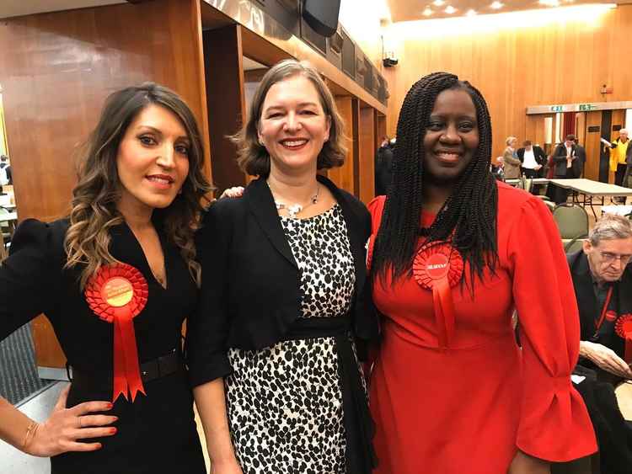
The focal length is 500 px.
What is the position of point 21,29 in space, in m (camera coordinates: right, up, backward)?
(-1.98, 1.39, -3.37)

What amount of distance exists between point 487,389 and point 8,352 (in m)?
4.39

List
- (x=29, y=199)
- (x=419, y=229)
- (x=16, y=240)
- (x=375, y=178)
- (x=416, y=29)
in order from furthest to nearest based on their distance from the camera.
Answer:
(x=416, y=29)
(x=375, y=178)
(x=29, y=199)
(x=419, y=229)
(x=16, y=240)

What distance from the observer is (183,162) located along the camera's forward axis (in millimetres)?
1322

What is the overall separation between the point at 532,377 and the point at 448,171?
572mm

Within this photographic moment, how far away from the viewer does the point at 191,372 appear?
136cm

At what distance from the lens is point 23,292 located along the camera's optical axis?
1.11 m

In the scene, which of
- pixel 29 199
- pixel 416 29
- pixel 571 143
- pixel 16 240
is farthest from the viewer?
pixel 416 29

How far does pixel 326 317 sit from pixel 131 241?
557mm

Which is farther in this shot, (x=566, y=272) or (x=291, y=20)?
(x=291, y=20)

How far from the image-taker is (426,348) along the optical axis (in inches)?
54.2

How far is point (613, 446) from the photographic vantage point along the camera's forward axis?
1.84 meters

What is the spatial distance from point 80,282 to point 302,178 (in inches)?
26.5

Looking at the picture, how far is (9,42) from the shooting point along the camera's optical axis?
11.2 ft

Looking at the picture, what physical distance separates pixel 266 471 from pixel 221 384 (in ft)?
0.86

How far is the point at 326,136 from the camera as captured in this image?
1.57 m

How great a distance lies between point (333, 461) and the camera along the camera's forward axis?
1.42 metres

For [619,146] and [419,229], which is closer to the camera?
[419,229]

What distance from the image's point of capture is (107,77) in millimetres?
3246

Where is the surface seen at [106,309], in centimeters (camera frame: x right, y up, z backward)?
(-49, -17, -118)

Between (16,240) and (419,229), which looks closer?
(16,240)

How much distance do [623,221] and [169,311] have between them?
2.45 metres

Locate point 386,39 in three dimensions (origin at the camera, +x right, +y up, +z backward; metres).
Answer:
(2.32, 6.52, -16.53)
